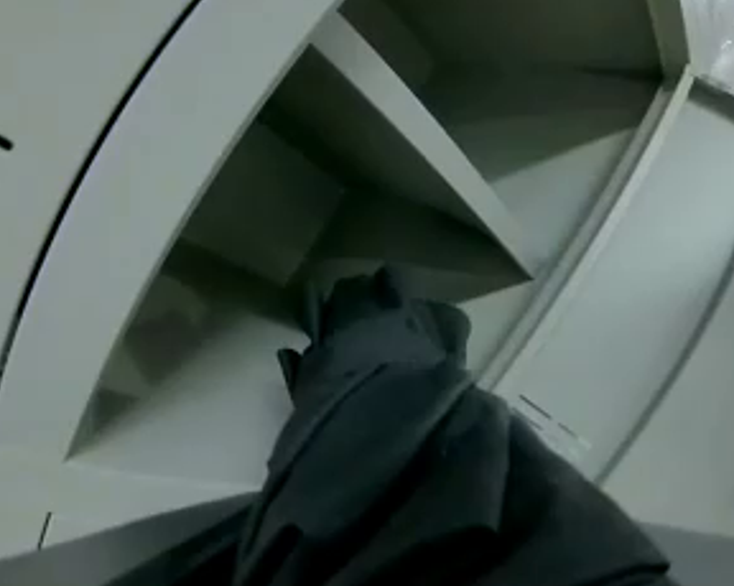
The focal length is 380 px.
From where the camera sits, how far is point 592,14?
0.267 metres

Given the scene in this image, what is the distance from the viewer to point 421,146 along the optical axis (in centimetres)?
20.5

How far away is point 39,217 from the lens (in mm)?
85

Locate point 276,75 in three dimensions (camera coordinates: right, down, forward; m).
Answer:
(-0.027, -0.064, 0.102)

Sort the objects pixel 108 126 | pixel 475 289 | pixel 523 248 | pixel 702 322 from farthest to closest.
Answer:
pixel 475 289, pixel 523 248, pixel 702 322, pixel 108 126

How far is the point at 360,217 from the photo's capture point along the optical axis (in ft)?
1.773

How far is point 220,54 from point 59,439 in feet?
0.447

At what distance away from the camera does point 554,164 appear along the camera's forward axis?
0.351 meters

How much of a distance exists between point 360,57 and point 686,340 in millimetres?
279

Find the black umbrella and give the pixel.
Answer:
[426,528]

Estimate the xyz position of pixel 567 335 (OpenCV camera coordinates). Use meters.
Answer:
(0.151, 0.032, 0.267)

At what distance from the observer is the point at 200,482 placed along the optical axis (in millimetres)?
156

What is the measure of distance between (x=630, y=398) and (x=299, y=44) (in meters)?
0.290

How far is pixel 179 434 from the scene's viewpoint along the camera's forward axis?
0.576 feet

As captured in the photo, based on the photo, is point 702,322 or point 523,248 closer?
point 702,322

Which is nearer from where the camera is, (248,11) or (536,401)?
(248,11)

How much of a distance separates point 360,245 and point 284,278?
151mm

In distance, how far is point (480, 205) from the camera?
251 mm
